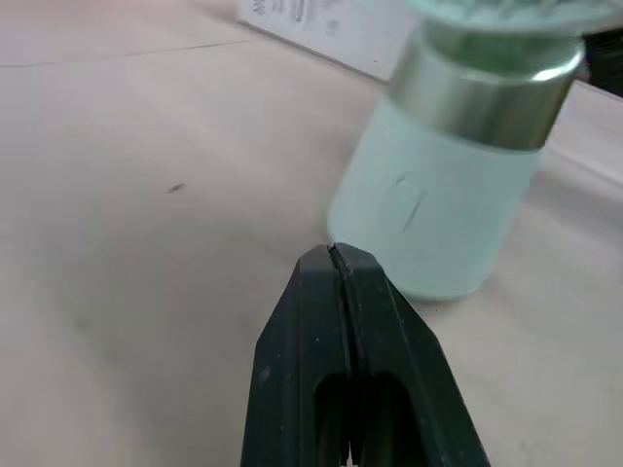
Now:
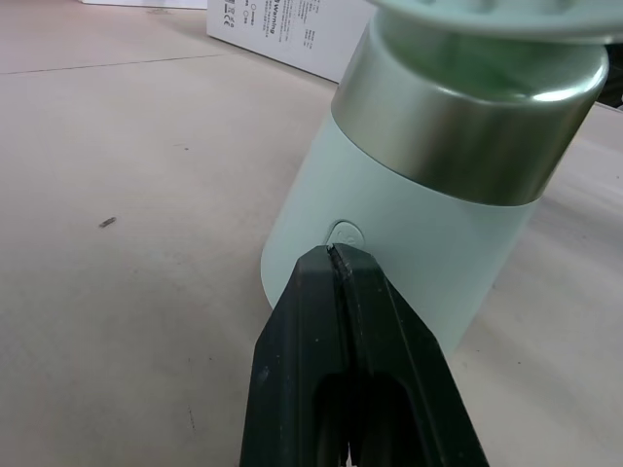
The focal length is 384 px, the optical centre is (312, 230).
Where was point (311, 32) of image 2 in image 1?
[335, 22]
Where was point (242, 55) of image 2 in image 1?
[270, 42]
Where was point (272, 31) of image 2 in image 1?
[298, 20]
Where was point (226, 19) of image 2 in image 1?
[255, 7]
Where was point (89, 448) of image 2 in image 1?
[190, 332]
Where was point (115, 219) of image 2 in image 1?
[182, 185]
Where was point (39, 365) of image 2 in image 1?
[149, 282]
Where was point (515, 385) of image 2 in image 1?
[484, 318]
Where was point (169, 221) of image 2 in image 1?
[223, 188]
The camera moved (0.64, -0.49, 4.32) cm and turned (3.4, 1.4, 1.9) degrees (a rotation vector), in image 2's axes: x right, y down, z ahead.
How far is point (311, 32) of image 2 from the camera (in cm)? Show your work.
Same point in image 1: (335, 22)
Lens distortion: small
Without the rotation = (335, 22) rotated by (-3.4, -1.4, -1.9) degrees = (319, 50)
Disparity in y = 50 - 32 = 18 px
Pixels from centre = 50 - 230 = -180 px
Depth = (focal length · move down - pixels from centre · move ahead) / disparity = (384 · (-0.49) - (-180) · 4.32) / 18 = (-188.16 - (-777.6)) / 18 = 589.44 / 18 = 32.7 cm
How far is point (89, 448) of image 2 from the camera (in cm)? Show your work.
Same point in image 1: (190, 332)
Lens distortion: small
Without the rotation = (190, 332) rotated by (-3.4, -1.4, -1.9) degrees = (181, 362)
Disparity in x = 181 - 89 = 92 px
Pixels from centre = 181 - 312 = -131 px
Depth = (focal length · move right - pixels from centre · move ahead) / disparity = (384 · 0.64 - (-131) · 4.32) / 92 = (245.76 - (-565.92)) / 92 = 811.68 / 92 = 8.8 cm
